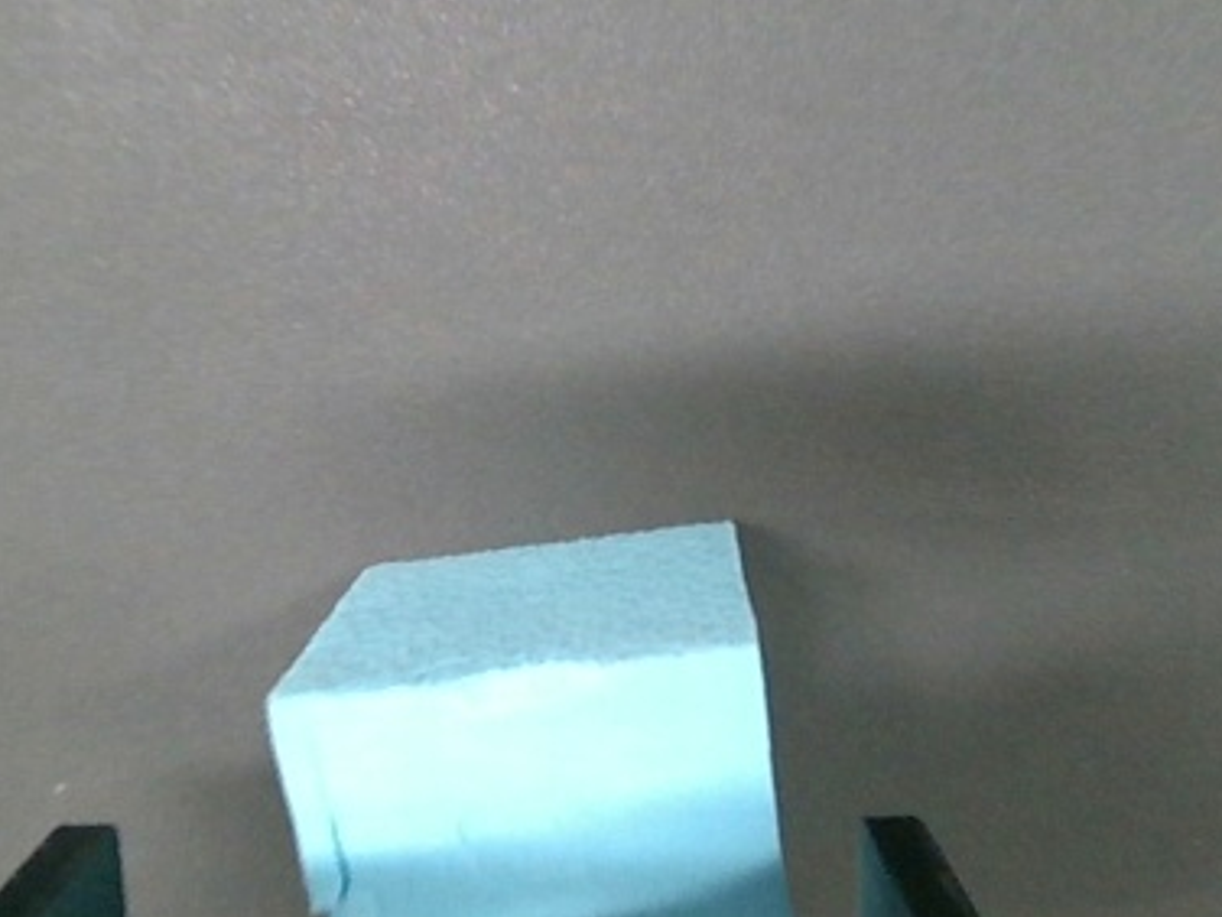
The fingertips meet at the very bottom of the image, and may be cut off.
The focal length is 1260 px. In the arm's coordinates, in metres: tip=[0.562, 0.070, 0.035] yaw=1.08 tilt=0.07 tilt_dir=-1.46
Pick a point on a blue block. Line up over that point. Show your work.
Blue block: at (550, 886)
Going straight down, the gripper lands at: (496, 903)
Error right in the picture ≈ 0.009 m
Error up in the picture ≈ 0.014 m
Picture right, in the arm's axes = (cos(yaw), sin(yaw)) = (cos(1.08), sin(1.08)) = (0.471, 0.882)
Picture up, in the arm's axes = (-sin(yaw), cos(yaw)) = (-0.882, 0.471)
Move = error right * picture right + error up * picture up = 0.009 * (0.471, 0.882) + 0.014 * (-0.882, 0.471) = (-0.008, 0.015) m
New position = tip + move = (0.562, 0.070) + (-0.008, 0.015) = (0.554, 0.085) m
Distance to move = sqrt((-0.008)^2 + 0.015^2) = 0.017 m
Lined up to begin with (within 0.02 m)? 0.017 < 0.02, so yes
